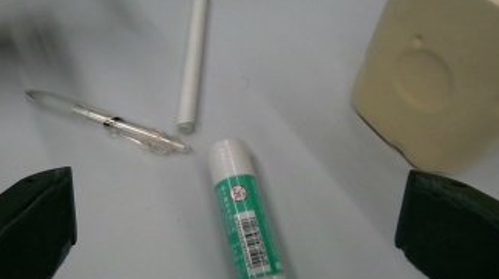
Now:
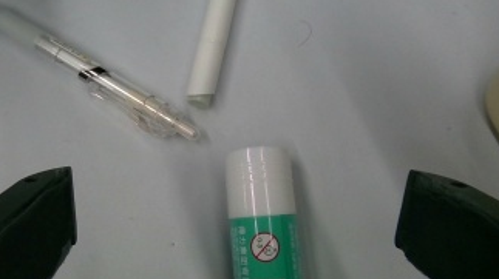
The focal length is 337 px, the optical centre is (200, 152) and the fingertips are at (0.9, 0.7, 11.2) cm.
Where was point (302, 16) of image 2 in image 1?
[242, 74]
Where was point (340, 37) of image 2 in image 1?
[267, 82]
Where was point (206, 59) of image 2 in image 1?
[186, 103]
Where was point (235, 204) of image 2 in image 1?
[216, 175]
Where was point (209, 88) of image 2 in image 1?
[191, 119]
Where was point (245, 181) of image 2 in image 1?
[219, 159]
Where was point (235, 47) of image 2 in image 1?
[204, 95]
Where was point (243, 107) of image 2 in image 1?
[213, 129]
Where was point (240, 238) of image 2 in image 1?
[222, 193]
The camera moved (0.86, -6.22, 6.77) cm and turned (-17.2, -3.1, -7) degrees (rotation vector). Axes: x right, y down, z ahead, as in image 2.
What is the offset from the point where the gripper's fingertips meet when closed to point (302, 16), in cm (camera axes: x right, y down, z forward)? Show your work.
Same point in image 1: (242, 74)
Lens distortion: small
Without the rotation = (242, 74) rotated by (17.2, 3.1, 7) degrees = (284, -37)
Shift in y = -37 - 16 = -53 px
Pixels from centre = -37 - 152 = -189 px
Depth = (focal length × move down - pixels from centre × move ahead) / shift = (337 × (-6.22) - (-189) × 6.77) / (-53) = (-2096.14 - (-1279.53)) / (-53) = -816.61 / (-53) = 15.4 cm
Right of the camera = (x - centre x) × depth / focal length = (302 - 200) × 15.4 / 337 = 4.7 cm
Down from the camera = (y - centre y) × depth / focal length = (16 - 152) × 15.4 / 337 = -6.2 cm
Offset = (right, down, depth) - fingertips = (4.7, -6.2, 15.4) - (0.9, 0.7, 11.2) = (3.8, -6.9, 4.2) cm
If I closed now, would that point be between the fingertips? no
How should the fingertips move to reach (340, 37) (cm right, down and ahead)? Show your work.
Same point in image 1: (267, 82)
Lens distortion: small
Without the rotation = (267, 82) rotated by (17.2, 3.1, 7) degrees = (311, -24)
Shift in y = -24 - 37 = -61 px
Pixels from centre = -24 - 152 = -176 px
Depth = (focal length × move down - pixels from centre × move ahead) / shift = (337 × (-6.22) - (-176) × 6.77) / (-61) = (-2096.14 - (-1191.52)) / (-61) = -904.62 / (-61) = 14.8 cm
Right of the camera = (x - centre x) × depth / focal length = (340 - 200) × 14.8 / 337 = 6.1 cm
Down from the camera = (y - centre y) × depth / focal length = (37 - 152) × 14.8 / 337 = -5.1 cm
Offset = (right, down, depth) - fingertips = (6.1, -5.1, 14.8) - (0.9, 0.7, 11.2) = (5.2, -5.8, 3.6) cm
If I closed now, would that point be between the fingertips? no
